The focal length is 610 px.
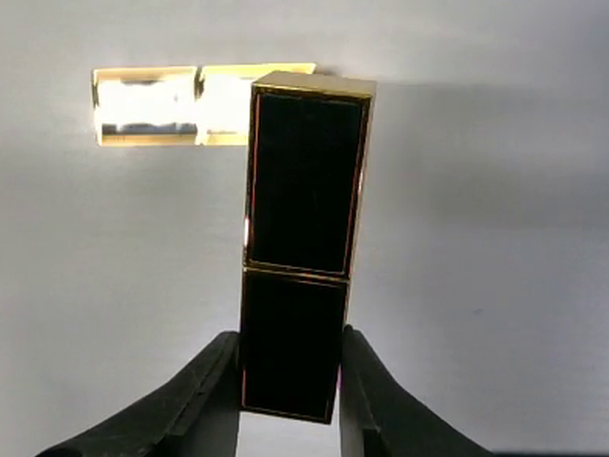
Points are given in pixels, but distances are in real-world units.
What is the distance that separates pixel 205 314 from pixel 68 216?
0.212 feet

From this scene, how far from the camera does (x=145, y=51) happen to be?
21.6 centimetres

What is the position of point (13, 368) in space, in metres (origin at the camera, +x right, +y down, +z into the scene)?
(-0.122, 0.059, 0.251)

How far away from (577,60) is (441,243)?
0.07m

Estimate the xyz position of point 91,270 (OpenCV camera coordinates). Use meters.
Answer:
(-0.083, 0.017, 0.235)

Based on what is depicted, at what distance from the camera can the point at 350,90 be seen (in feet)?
0.39

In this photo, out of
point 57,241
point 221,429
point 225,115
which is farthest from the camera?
point 57,241

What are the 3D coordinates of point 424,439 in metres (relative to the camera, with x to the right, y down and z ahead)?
(0.016, 0.029, 0.080)

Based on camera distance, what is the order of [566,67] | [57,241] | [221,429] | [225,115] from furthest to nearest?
1. [57,241]
2. [225,115]
3. [566,67]
4. [221,429]

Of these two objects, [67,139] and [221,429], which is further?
[67,139]

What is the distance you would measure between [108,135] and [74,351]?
0.291 feet

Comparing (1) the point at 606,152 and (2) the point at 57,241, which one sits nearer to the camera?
(1) the point at 606,152

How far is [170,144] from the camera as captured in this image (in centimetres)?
21.9

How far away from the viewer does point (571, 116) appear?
0.19 metres

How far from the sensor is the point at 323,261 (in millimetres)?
127

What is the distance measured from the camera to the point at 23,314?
24.5cm

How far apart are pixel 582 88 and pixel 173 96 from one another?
0.445ft

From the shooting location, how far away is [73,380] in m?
0.25

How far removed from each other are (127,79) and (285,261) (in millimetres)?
122

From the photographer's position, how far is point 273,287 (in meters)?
0.13

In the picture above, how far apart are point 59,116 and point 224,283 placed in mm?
86

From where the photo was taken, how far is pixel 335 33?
202mm
